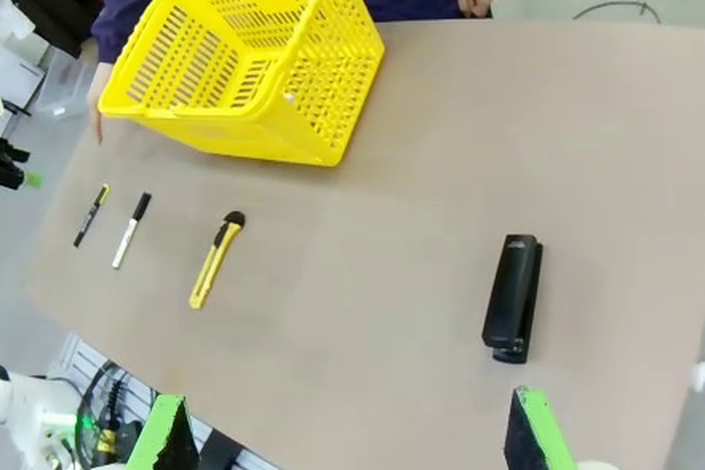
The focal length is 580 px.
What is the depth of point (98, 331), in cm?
87.8
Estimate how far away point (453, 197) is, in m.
0.629
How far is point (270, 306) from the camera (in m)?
0.705
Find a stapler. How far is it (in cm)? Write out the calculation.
Position in the image: (515, 296)
Edges: (501, 362), (523, 234)
Size in the image = sqrt((523 - 501)**2 + (362 - 234)**2) = 130 px
Actual size ~ 12.2 cm
Distance = focal length * actual size / size in the image = 580 * 12.2 / 130 = 54.4 cm
